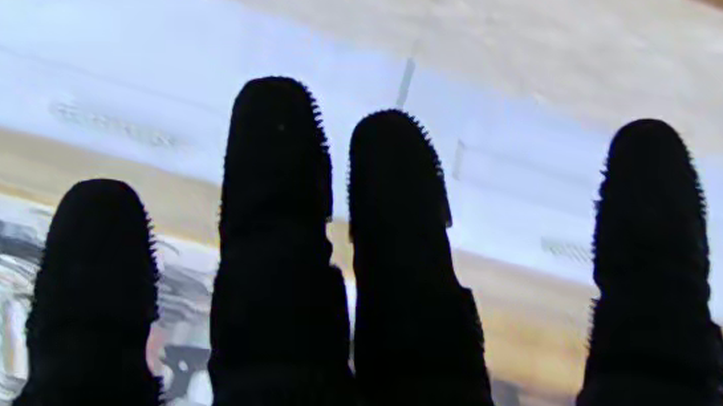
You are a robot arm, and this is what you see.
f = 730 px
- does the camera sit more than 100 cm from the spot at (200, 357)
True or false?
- false
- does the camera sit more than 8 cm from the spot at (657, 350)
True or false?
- true
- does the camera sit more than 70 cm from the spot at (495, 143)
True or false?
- false
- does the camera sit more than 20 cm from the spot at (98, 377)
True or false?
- false
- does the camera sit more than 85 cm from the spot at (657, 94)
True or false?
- false
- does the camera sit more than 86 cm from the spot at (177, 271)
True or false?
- false
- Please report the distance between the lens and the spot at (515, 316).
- about 52.7 cm
